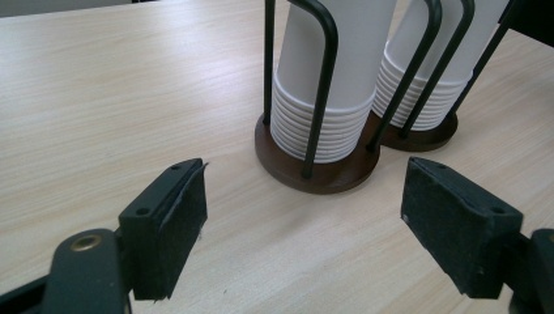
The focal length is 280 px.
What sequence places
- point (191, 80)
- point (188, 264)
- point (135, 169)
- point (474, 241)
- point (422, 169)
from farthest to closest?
point (191, 80) → point (135, 169) → point (188, 264) → point (422, 169) → point (474, 241)

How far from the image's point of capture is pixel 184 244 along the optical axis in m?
0.081

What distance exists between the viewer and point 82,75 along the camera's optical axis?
11.57 inches

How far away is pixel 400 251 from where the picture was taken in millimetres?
191

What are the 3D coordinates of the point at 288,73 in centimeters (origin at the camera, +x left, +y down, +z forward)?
(-0.7, -5.4, 18.5)

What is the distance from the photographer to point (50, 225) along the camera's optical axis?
185 mm

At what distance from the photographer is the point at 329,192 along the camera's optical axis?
0.214 m

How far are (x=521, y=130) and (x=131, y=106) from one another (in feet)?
1.280

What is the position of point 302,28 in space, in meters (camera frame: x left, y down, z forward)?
(-0.014, -0.073, 0.160)

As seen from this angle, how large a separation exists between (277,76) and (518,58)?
40.1 cm

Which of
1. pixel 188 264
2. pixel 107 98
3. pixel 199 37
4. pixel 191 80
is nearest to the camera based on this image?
pixel 188 264

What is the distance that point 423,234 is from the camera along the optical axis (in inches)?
3.50

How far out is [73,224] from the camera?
187mm

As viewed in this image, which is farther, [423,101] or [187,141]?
[187,141]

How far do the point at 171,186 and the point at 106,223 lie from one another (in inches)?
5.67

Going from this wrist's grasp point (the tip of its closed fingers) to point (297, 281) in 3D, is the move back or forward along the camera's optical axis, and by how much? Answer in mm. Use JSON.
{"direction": "forward", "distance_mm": 60}

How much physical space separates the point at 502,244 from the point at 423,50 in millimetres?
136

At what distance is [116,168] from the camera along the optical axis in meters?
0.219

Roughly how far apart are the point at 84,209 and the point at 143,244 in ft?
0.539

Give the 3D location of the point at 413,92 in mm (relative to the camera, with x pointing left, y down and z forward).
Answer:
(-111, -53, 230)

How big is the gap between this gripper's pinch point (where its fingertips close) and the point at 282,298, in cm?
9.3

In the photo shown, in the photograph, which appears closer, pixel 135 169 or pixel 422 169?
pixel 422 169

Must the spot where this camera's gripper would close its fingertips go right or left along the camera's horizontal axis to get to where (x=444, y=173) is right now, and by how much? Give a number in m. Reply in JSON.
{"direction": "right", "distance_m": 0.041}

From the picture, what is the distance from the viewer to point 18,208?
19.1 cm

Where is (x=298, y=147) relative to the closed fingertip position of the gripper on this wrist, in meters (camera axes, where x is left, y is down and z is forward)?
(-0.006, -0.015, 0.099)

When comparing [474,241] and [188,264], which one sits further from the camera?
[188,264]
